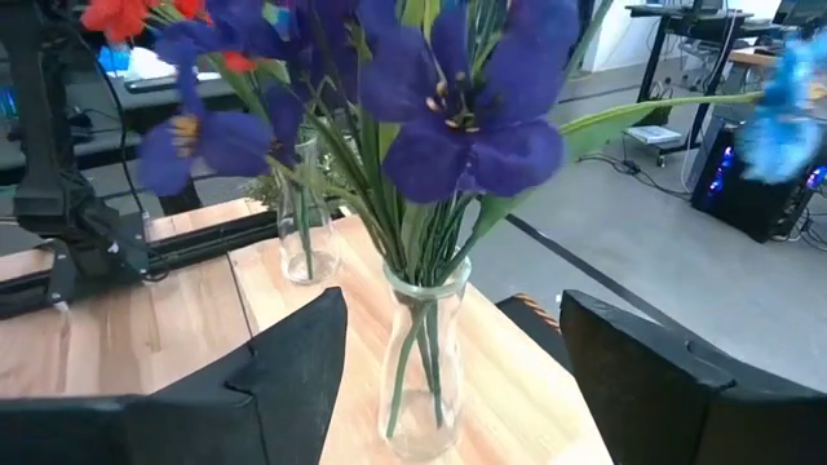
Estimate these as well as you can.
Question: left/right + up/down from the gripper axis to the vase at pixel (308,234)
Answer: 4.8 inches to the left, 3.5 inches down

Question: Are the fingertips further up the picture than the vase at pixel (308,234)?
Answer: no

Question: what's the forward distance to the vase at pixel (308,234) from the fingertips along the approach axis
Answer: about 11.0 inches

